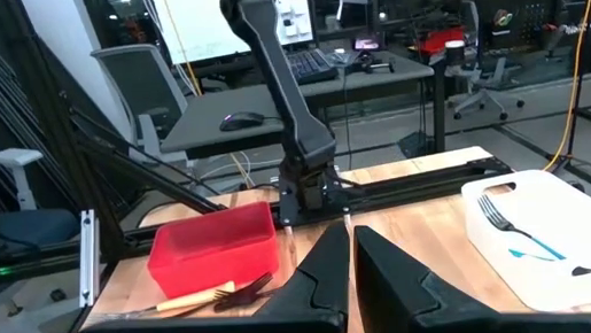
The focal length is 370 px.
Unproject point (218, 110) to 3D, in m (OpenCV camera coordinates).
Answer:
(-0.263, -0.192, 1.315)

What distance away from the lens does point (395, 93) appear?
1039 mm

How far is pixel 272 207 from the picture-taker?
0.72 m

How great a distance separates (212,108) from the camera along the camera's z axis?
136.6 centimetres

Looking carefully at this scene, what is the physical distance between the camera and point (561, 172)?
2253 millimetres

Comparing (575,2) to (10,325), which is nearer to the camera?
(10,325)

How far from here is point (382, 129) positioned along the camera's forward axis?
342.6 cm

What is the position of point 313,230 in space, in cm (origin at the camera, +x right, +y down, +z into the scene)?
(3.4, 11.4, 66.2)

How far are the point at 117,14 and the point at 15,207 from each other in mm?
1910

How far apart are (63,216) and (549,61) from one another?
418.1 centimetres

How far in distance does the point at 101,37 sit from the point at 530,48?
3.28 m

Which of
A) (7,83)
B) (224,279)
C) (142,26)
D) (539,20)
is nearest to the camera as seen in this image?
(224,279)

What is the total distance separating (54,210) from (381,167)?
1.54m

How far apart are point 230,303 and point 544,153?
9.132ft

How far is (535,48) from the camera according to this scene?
6.927 feet

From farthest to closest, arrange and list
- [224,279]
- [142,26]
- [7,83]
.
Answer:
[142,26], [7,83], [224,279]

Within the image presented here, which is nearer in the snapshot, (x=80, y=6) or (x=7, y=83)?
(x=7, y=83)

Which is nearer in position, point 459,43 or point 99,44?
point 459,43

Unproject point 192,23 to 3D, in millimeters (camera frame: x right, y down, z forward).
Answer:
(-846, -1180, 3154)

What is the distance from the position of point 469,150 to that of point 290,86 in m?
0.48

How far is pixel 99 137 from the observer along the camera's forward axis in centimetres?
61.3

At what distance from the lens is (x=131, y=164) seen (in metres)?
0.61

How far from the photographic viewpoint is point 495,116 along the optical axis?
330.6 centimetres
